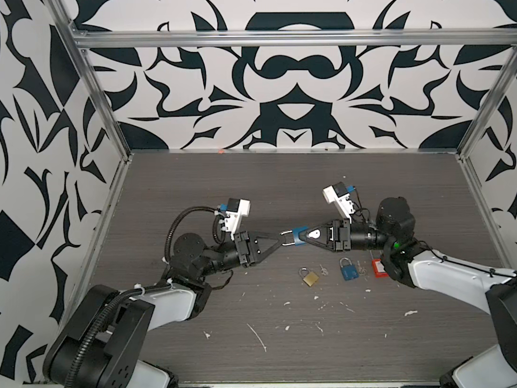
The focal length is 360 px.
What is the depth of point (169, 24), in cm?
94.2
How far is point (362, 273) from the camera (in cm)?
95.4
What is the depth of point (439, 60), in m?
1.032
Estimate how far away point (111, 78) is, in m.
1.062
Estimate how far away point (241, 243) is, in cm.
70.5
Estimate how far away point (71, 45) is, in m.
0.954
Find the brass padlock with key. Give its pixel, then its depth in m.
(309, 277), 0.947 m
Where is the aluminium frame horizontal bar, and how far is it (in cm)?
(305, 38), 95.7 cm
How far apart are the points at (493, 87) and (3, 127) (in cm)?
127.2
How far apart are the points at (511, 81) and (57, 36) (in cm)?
125.0
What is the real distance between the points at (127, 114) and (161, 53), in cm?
26.3
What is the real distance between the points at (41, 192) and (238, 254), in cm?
52.6
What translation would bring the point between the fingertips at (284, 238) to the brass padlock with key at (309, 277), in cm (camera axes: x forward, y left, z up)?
19.0, -6.8, -13.0
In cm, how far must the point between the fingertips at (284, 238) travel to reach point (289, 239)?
1.0
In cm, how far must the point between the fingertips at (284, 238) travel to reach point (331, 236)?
9.7
